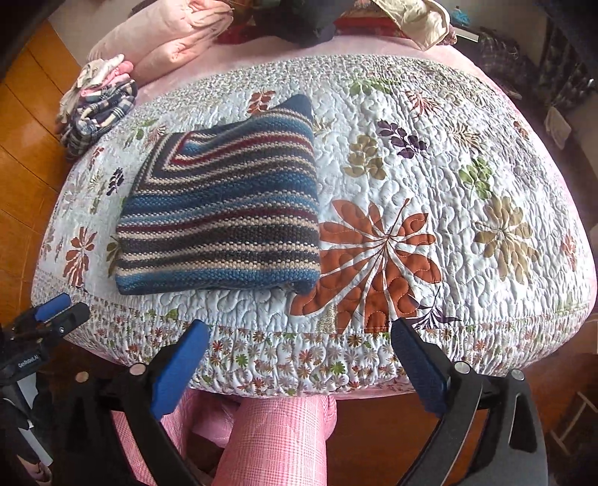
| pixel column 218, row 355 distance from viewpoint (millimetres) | 225 |
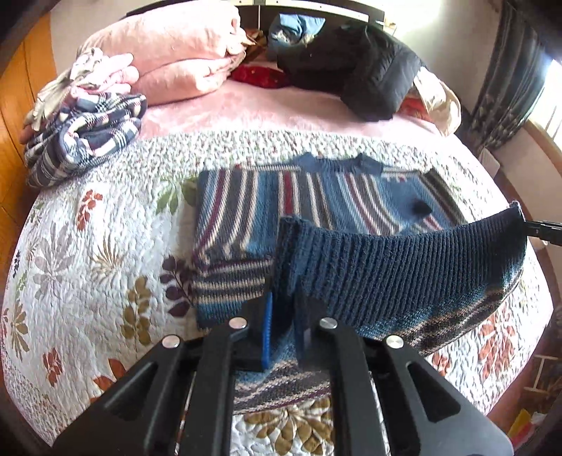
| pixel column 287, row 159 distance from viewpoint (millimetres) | 412 |
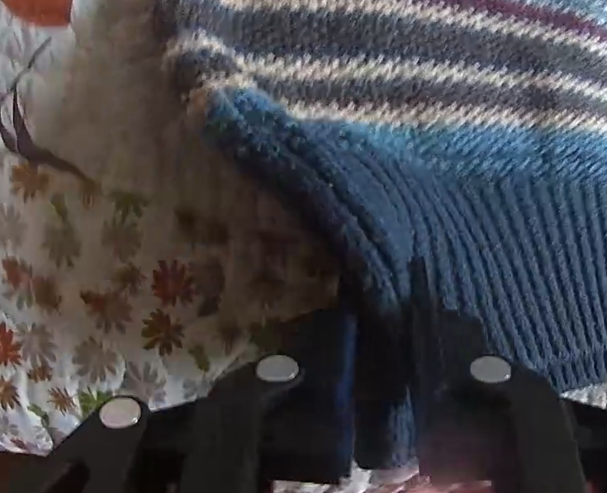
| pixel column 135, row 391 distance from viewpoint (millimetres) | 148 |
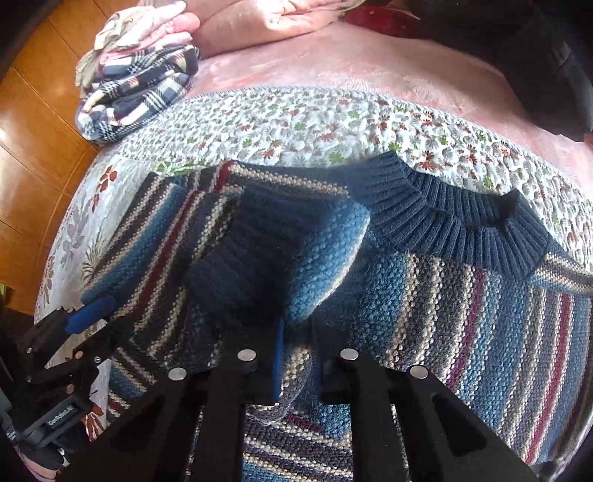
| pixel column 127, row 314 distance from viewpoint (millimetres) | 160 |
